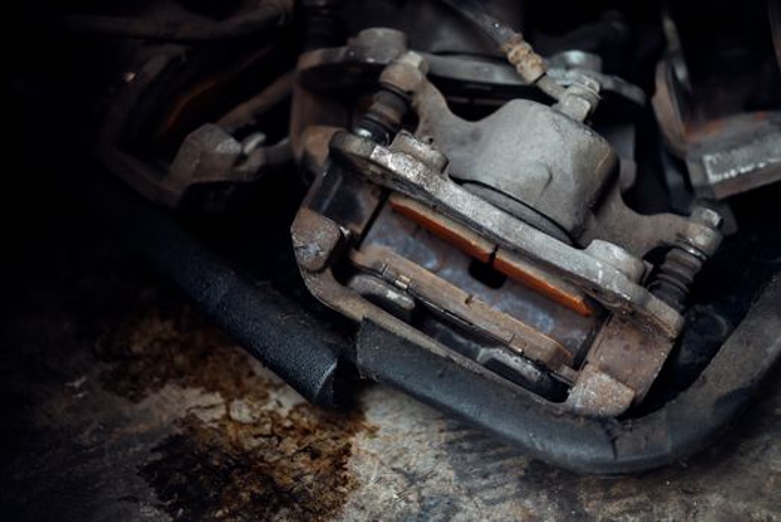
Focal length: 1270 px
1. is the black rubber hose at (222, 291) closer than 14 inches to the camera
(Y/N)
N
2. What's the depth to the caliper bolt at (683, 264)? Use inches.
25.2 inches
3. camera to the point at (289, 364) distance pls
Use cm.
64.6 centimeters
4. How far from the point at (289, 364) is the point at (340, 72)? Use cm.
16.6 centimeters
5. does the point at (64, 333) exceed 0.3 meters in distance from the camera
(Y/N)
Y
